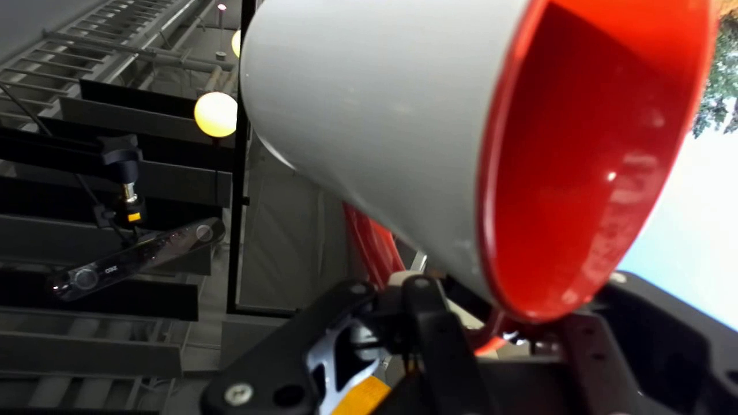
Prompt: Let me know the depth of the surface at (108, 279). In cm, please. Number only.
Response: 44.3

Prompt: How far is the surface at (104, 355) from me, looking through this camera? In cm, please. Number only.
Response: 186.2

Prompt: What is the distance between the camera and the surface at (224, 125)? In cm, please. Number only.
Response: 249.6

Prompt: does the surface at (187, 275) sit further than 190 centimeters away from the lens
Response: yep

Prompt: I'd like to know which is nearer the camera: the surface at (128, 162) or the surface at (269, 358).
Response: surface at (269, 358)

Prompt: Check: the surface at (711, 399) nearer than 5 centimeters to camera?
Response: nope

